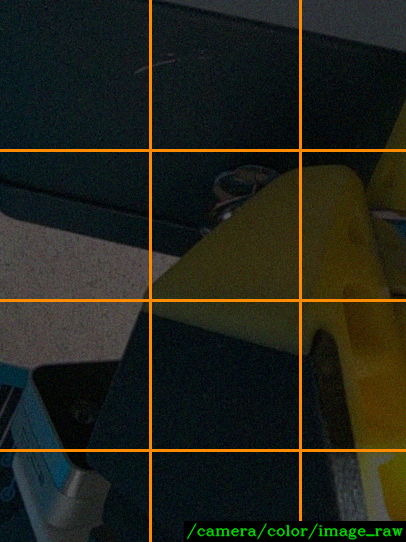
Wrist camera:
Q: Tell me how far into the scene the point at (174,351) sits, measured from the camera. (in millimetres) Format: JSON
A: {"answer_mm": 67}
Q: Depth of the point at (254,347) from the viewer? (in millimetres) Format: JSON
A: {"answer_mm": 57}
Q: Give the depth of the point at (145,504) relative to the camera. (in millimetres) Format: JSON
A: {"answer_mm": 68}
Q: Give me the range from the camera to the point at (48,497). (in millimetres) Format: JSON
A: {"answer_mm": 128}
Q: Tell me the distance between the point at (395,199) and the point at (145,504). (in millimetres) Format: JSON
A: {"answer_mm": 61}
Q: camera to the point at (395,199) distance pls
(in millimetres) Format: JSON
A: {"answer_mm": 76}
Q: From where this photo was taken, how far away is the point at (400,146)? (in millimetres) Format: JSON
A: {"answer_mm": 73}
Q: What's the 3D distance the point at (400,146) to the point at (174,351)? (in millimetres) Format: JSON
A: {"answer_mm": 48}
